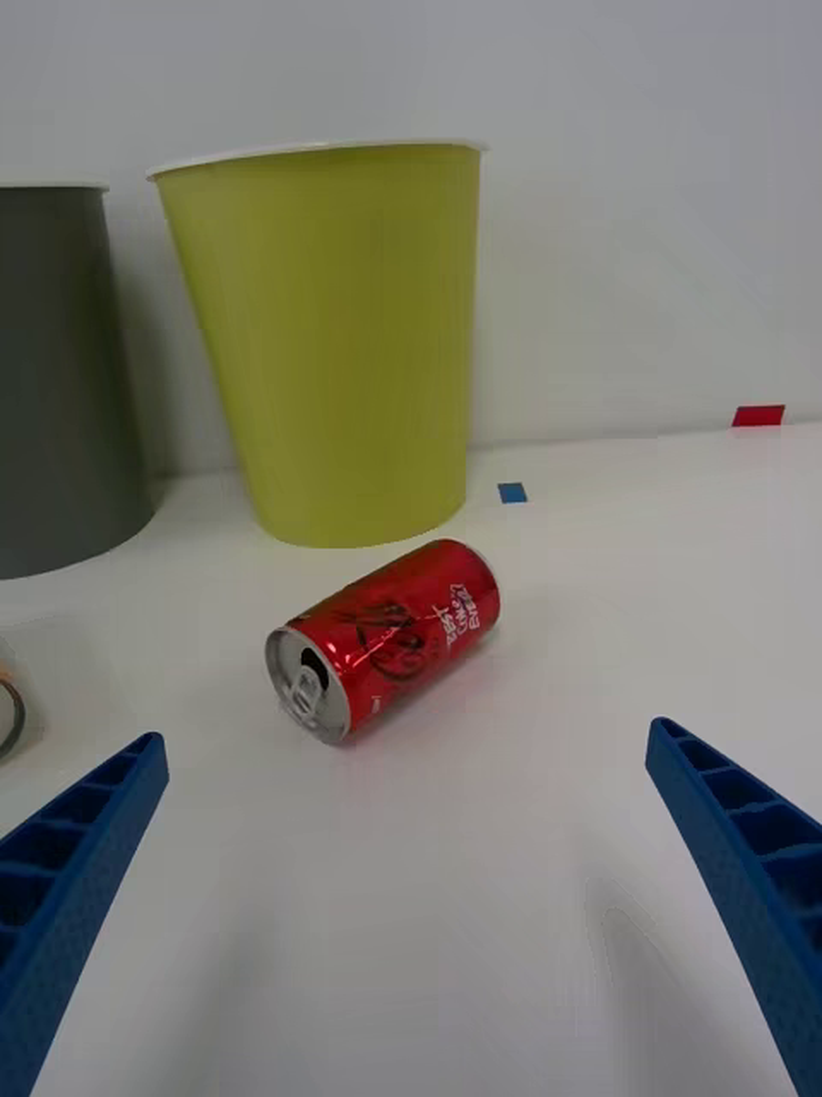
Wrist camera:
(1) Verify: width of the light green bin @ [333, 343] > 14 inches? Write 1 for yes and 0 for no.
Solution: 0
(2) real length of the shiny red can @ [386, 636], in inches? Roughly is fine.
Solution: approx. 4 inches
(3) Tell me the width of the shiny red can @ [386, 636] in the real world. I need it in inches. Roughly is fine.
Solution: approx. 2 inches
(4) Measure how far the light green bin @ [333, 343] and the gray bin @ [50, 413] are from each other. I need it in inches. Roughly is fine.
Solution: approx. 7 inches
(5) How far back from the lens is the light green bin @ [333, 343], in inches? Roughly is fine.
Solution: approx. 15 inches
